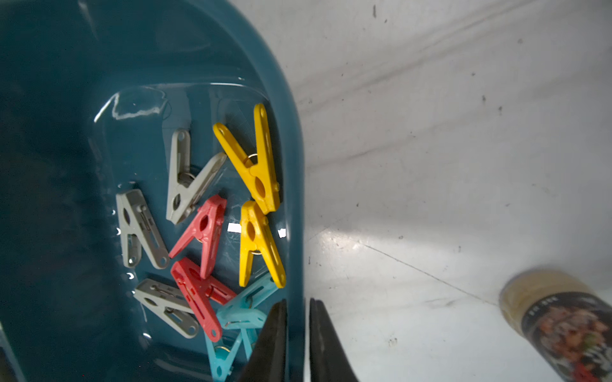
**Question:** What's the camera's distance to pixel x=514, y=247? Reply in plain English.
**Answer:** Around 4.7 inches.

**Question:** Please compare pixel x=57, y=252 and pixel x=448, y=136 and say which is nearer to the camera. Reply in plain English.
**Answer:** pixel x=448, y=136

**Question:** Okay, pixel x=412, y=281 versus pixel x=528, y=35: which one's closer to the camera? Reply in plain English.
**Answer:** Pretty sure it's pixel x=528, y=35.

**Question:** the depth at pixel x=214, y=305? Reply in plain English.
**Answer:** Roughly 6.0 inches.

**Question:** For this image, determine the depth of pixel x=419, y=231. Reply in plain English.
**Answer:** About 4.9 inches from the camera.

